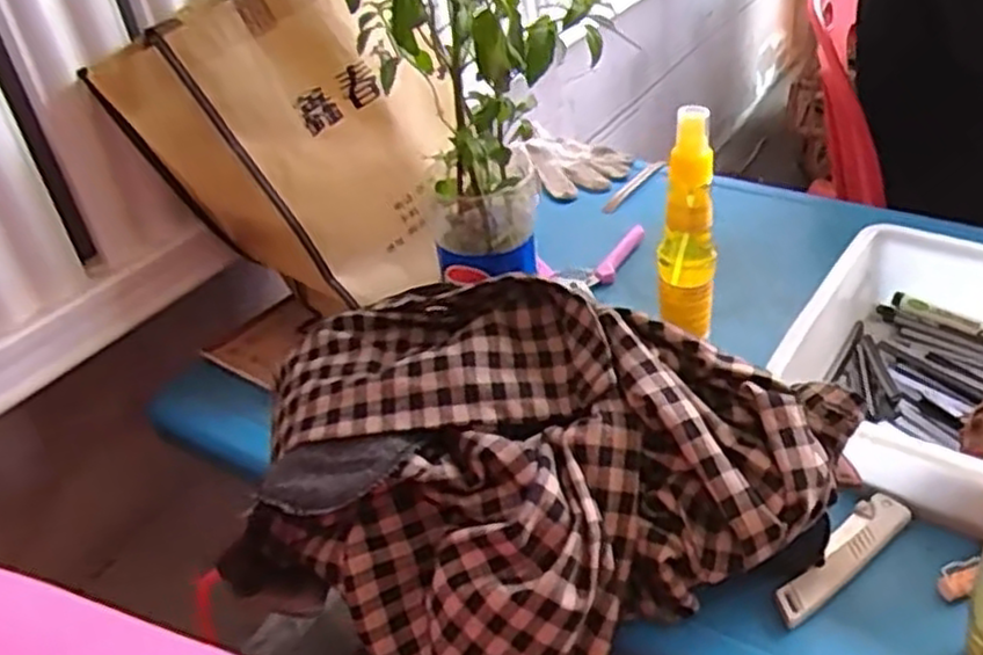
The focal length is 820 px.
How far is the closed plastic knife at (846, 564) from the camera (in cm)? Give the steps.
Edges: (896, 500), (782, 620)
Physical size across the view ≈ 10.1 cm
Size in pixels = sqrt((896 - 782)^2 + (620 - 500)^2) = 166 px
Depth = focal length * physical size / size in pixels = 820 * 10.1 / 166 = 49.9 cm
